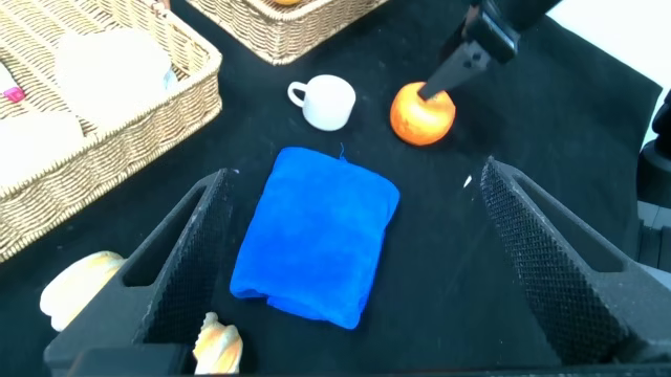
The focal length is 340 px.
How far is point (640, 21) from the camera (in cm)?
60.2
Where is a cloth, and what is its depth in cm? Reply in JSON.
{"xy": [314, 236], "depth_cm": 28.8}
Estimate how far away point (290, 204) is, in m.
0.303
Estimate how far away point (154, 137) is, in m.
0.311
